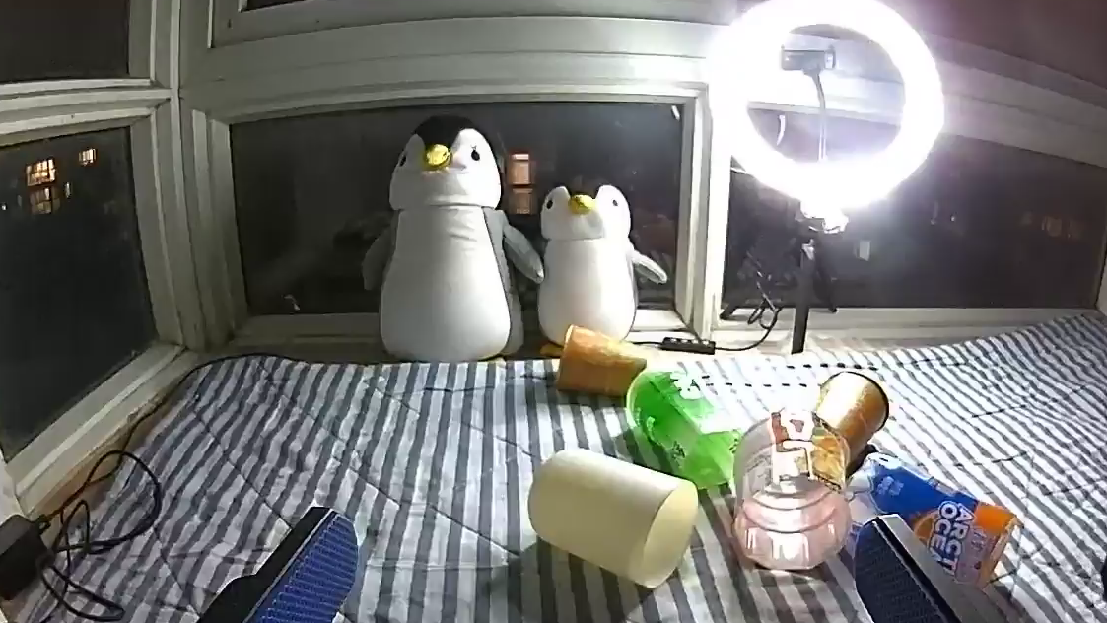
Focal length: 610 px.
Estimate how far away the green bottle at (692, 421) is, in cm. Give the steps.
Actual span ≈ 5.9 cm
Endpoints: (660, 450), (712, 404)
Span in the image = √((712 − 660)² + (450 − 404)²) = 69 px
Depth = focal length × actual span ÷ span in the image = 610 × 5.9 ÷ 69 = 52.2 cm
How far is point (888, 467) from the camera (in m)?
0.41
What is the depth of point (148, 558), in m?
0.35
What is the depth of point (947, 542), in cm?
34.9
